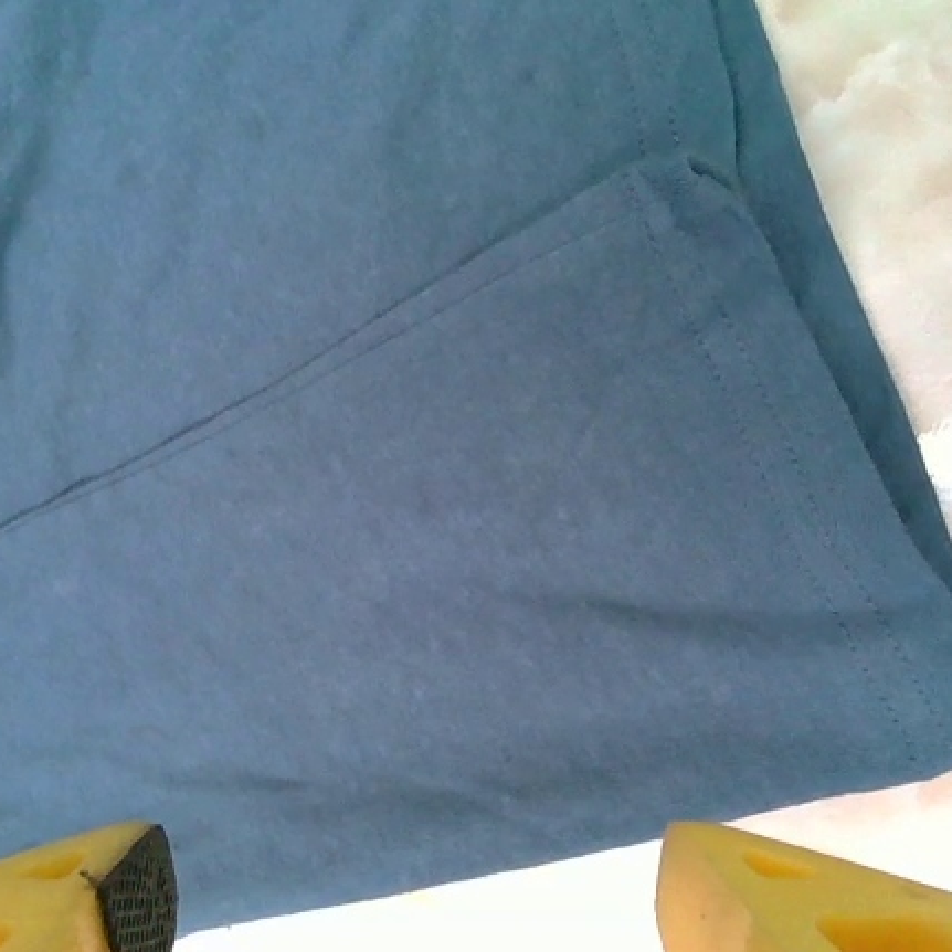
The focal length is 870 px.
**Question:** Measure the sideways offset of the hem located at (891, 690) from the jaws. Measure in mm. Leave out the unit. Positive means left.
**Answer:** -92

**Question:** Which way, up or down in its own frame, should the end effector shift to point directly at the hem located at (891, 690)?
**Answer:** down

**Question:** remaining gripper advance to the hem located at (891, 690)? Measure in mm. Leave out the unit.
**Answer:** 67

